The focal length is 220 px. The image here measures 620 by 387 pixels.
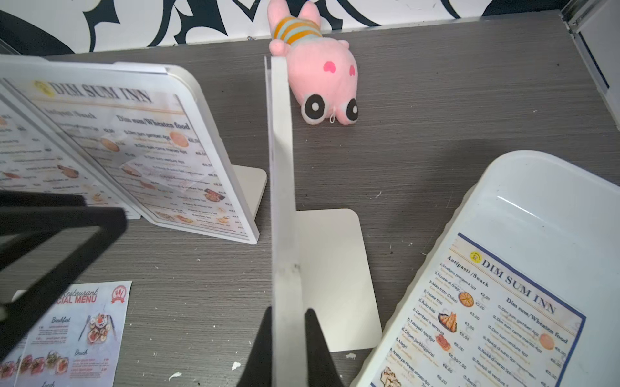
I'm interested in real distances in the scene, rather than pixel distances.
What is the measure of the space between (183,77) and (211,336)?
0.882 ft

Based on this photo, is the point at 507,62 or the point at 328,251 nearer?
the point at 328,251

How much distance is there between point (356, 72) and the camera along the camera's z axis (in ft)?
1.009

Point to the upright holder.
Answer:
(280, 168)

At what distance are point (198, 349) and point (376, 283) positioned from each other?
0.756 feet

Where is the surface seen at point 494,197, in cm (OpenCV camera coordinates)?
(25.0, 0.3, 27.6)

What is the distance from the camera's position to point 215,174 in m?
0.185

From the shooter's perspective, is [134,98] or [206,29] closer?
[134,98]

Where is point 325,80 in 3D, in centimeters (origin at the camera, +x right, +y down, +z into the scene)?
(3.5, -14.0, 28.4)

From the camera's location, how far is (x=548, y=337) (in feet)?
0.749

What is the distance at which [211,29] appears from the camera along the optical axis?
45.5 centimetres

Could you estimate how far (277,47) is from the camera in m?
0.310

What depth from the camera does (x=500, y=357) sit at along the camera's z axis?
0.228 metres

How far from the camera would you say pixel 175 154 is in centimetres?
17.6

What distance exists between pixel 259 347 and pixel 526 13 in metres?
0.630

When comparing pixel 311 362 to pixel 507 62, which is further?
pixel 507 62

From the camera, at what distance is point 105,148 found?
0.189m

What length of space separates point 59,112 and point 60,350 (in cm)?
30.2
